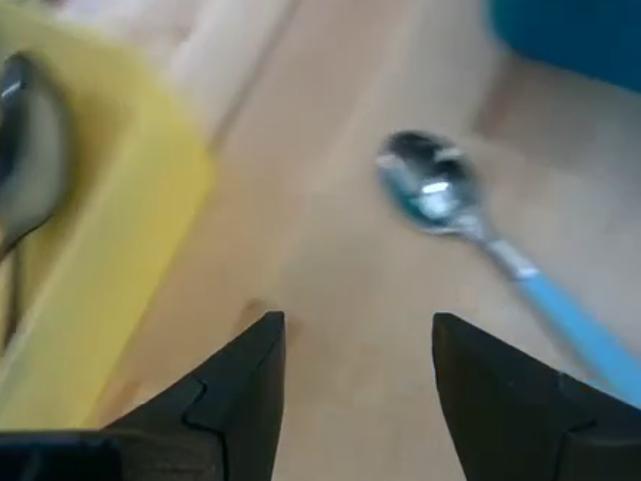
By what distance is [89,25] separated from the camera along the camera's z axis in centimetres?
23.2

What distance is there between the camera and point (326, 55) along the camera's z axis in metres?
0.204

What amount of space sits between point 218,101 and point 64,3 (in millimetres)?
105

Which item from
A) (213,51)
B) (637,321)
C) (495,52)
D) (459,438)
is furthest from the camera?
(213,51)

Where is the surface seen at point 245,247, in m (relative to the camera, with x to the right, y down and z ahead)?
(-0.031, 0.003, 0.195)

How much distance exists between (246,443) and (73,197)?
0.183 m

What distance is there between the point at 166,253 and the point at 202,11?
11.5 cm

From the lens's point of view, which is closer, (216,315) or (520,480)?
(520,480)

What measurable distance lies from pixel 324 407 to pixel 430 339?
1.83 inches

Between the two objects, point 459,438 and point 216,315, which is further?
point 216,315

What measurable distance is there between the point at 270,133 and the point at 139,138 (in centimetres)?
6.6

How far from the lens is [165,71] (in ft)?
0.717

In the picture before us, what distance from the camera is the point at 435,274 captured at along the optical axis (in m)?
0.178

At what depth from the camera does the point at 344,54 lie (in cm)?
20.2

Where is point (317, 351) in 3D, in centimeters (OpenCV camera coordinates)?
(-0.1, 4.2, 18.2)

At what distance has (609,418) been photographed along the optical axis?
0.199ft

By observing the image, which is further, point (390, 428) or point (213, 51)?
point (213, 51)

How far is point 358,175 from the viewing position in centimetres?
19.1

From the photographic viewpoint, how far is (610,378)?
0.502 feet

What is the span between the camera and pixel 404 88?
0.194 metres

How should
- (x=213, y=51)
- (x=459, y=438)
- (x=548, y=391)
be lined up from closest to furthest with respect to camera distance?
(x=548, y=391)
(x=459, y=438)
(x=213, y=51)

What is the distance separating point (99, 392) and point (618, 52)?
0.227 meters

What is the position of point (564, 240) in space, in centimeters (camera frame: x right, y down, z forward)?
(8.7, 0.0, 17.1)
